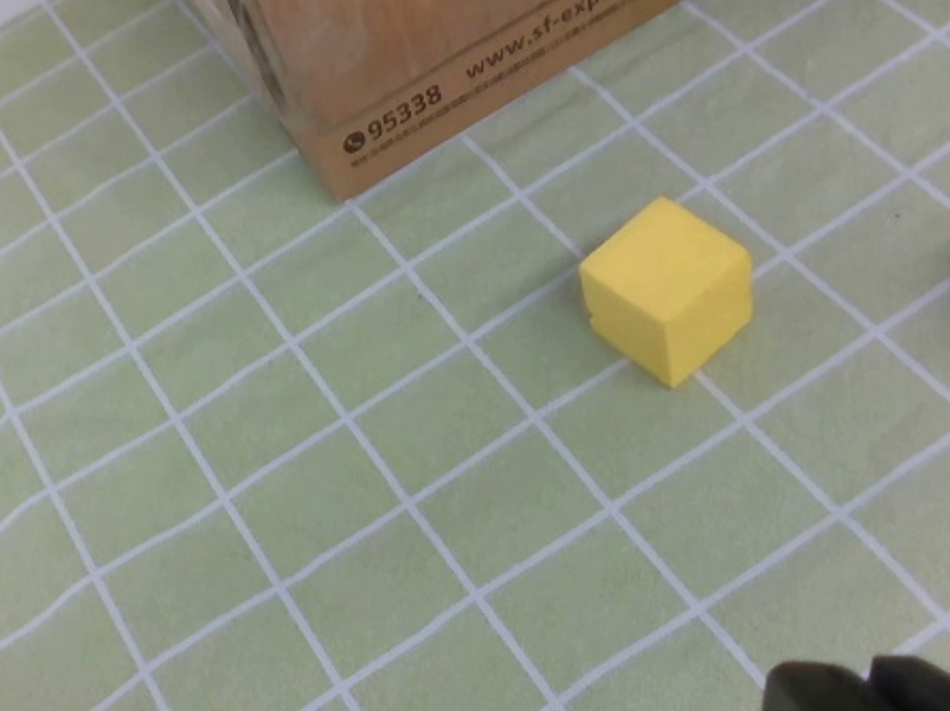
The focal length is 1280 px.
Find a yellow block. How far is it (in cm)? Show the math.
Location: (667, 288)
Edges: (612, 344), (723, 233)
Size in the image = √((723 - 612)² + (344 - 233)²) = 157 px
Physical size ≈ 4.8 cm
Depth = focal length · physical size / size in the image = 1280 · 4.8 / 157 = 39.1 cm
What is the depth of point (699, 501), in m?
0.381
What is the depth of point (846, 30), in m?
0.461
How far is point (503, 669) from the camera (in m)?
0.369
